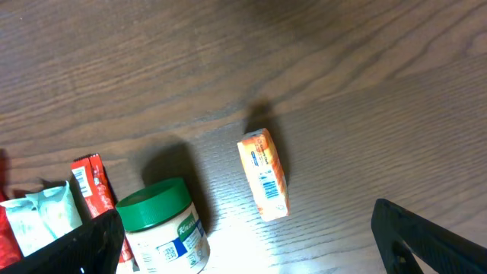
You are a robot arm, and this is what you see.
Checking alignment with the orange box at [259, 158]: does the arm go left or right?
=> Right, that's it.
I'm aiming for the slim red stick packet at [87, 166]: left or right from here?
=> It's left for the slim red stick packet at [87, 166].
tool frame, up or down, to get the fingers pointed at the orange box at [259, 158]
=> For pointing at the orange box at [259, 158], the required vertical shift in the end effector's frame is down.
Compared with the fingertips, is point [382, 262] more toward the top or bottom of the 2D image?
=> Point [382, 262] is closer to the bottom edge than the fingertips.
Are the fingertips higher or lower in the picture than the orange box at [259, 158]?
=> In the picture, the fingertips appear lower than the orange box at [259, 158].
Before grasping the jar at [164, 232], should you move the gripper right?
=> Nope
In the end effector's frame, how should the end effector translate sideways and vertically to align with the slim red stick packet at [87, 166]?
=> The alignment correction needed for the slim red stick packet at [87, 166] in gripper coordinates is 6.7 inches left and 2.8 inches down.
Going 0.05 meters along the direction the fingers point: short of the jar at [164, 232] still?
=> Yep
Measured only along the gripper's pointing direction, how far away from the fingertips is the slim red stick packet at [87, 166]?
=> Around 6.2 inches to go.
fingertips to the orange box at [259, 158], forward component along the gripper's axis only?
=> Around 4.3 inches forward.
